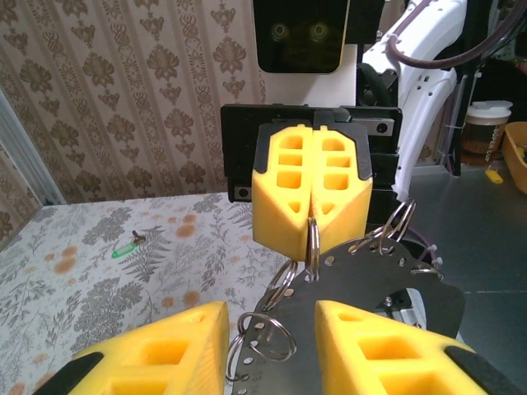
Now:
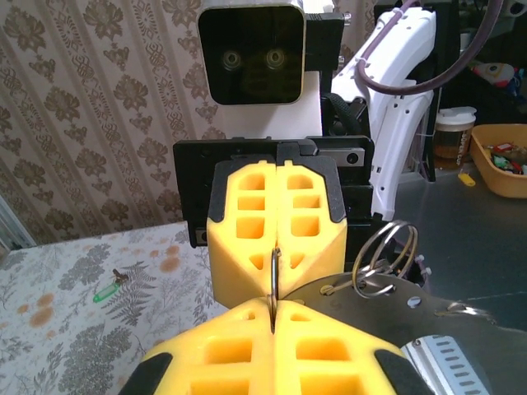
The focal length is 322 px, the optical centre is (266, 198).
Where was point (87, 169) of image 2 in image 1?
[117, 134]
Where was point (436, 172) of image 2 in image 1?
[462, 167]
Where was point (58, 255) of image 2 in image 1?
[85, 213]
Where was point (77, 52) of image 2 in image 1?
[116, 19]
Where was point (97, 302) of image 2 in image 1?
[115, 258]
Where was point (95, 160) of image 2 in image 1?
[124, 126]
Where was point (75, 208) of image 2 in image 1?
[103, 172]
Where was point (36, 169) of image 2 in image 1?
[71, 130]
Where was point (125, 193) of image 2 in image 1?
[150, 162]
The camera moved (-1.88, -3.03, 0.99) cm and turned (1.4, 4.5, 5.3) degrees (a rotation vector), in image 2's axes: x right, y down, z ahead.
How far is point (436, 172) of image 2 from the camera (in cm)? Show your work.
Same point in image 1: (462, 167)
Lens distortion: small
Corrected for the turn = (462, 167) rotated by (-1.4, -4.5, -5.3) degrees = (425, 160)
Shift in y = 160 − 172 = -12 px
Pixels from centre = 160 − 198 = -38 px
Depth = (focal length × move down − pixels from centre × move ahead) ÷ shift = (322 × (-3.03) − (-38) × 0.99) ÷ (-12) = (-975.66 − (-37.62)) ÷ (-12) = -938.04 ÷ (-12) = 78.2 cm
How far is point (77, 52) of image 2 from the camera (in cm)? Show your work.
Same point in image 1: (116, 19)
Lens distortion: small
Corrected for the turn = (116, 19) rotated by (-1.4, -4.5, -5.3) degrees = (70, 38)
Shift in y = 38 − 52 = -14 px
Pixels from centre = 38 − 198 = -160 px
Depth = (focal length × move down − pixels from centre × move ahead) ÷ shift = (322 × (-3.03) − (-160) × 0.99) ÷ (-14) = (-975.66 − (-158.4)) ÷ (-14) = -817.26 ÷ (-14) = 58.4 cm
